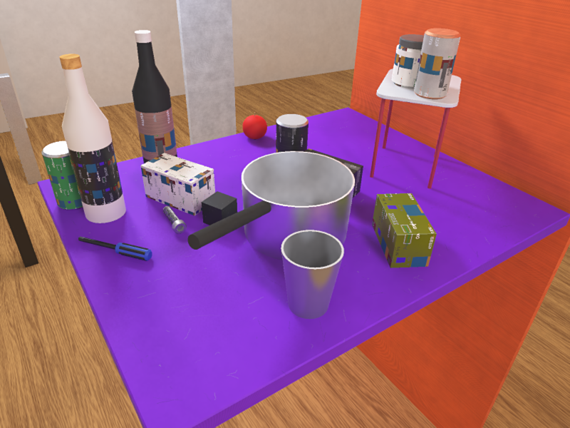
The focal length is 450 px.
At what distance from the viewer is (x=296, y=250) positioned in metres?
0.681

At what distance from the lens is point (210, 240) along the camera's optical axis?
617 millimetres

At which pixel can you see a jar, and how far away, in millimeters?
(407, 60), 922 millimeters

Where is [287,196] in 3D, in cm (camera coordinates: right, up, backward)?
(0.5, 3.6, -93.3)

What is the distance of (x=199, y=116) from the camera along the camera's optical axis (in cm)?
246.1

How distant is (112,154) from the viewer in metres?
0.821

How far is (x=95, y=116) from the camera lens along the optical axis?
770 mm

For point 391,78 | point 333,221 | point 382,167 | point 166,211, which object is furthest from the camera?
point 382,167

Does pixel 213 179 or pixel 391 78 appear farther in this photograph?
pixel 391 78

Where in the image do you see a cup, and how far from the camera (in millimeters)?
[307,281], 621 millimeters

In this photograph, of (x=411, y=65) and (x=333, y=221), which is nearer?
(x=333, y=221)

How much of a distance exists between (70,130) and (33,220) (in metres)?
2.023

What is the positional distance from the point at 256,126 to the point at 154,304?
60.1 centimetres

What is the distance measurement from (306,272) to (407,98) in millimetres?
480

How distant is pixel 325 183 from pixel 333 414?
1024mm

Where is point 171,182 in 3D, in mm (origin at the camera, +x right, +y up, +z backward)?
(-221, 62, -879)

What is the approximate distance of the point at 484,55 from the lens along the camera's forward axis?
1.008 metres

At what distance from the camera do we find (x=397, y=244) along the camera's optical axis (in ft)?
2.453

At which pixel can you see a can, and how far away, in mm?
(436, 63), 860 mm

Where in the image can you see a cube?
[218, 207]

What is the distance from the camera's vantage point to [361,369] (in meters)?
1.737
